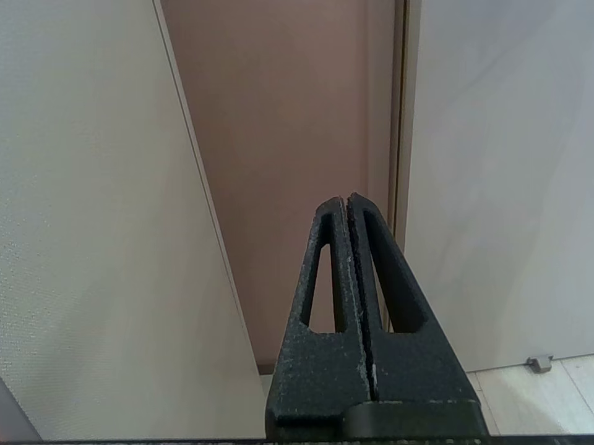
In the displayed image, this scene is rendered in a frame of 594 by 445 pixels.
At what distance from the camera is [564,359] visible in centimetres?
87.3

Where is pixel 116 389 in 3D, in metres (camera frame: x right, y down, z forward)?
(-0.132, 0.123, 0.295)

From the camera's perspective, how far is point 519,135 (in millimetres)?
569

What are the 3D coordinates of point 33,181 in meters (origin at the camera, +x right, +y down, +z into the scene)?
(-0.150, -0.023, 0.232)

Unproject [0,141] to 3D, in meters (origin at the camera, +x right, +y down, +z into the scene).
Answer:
(-0.153, -0.042, 0.211)

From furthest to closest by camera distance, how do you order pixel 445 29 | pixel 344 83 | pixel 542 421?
pixel 542 421 → pixel 344 83 → pixel 445 29

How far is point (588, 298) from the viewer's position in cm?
76.0

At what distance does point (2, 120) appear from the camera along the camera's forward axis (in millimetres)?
213

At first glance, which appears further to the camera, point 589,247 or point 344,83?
point 589,247

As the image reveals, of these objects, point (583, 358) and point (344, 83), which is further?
point (583, 358)

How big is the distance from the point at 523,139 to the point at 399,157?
17.8 cm

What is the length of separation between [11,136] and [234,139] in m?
0.455

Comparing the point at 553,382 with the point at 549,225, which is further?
the point at 553,382

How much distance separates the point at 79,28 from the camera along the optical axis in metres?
0.295

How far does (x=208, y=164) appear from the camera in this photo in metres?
0.690

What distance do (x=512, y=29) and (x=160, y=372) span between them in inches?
22.00

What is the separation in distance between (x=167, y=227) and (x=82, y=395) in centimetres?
20.4

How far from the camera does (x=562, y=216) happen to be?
0.648m

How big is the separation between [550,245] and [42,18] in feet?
2.482

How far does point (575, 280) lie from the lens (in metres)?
0.731

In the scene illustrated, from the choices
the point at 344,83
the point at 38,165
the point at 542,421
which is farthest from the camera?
the point at 542,421

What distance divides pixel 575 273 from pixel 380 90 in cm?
50.7

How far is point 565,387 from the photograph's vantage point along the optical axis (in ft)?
2.738
